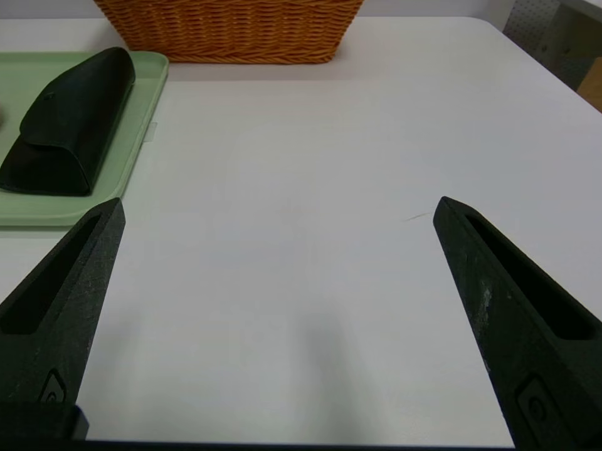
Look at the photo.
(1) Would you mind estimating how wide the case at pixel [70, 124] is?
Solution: I'd say 68 millimeters.
